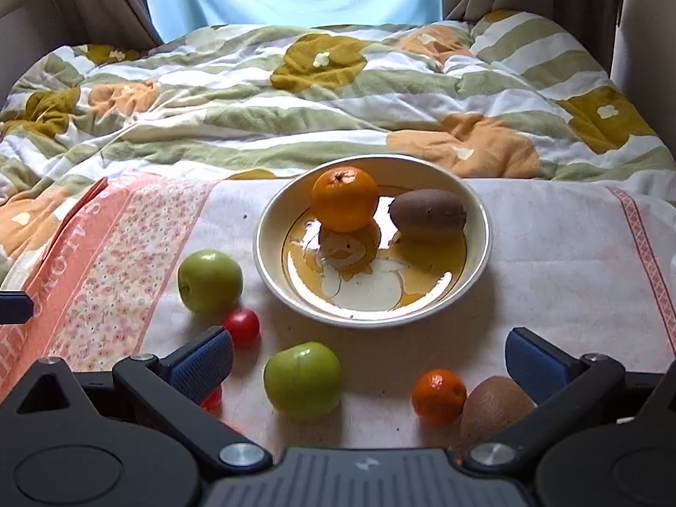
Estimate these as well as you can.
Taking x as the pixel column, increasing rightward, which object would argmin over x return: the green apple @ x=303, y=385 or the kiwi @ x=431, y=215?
the green apple
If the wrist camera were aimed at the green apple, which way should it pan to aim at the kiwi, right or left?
right
